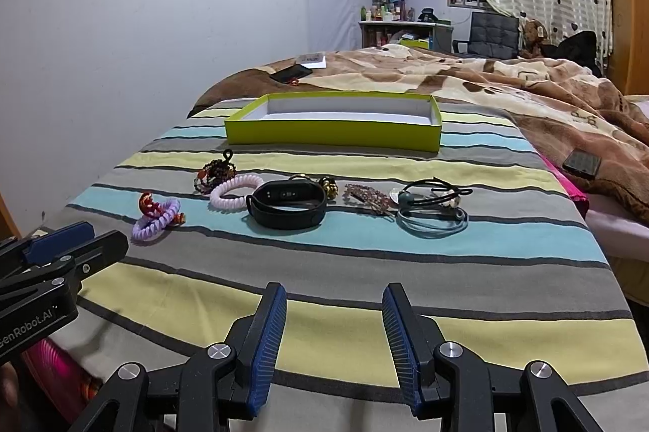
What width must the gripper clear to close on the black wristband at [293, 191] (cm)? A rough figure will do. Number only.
7

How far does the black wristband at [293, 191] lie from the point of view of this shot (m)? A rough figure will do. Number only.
0.27

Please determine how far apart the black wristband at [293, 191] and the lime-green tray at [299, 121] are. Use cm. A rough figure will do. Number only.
13

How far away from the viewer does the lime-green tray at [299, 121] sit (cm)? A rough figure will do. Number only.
36

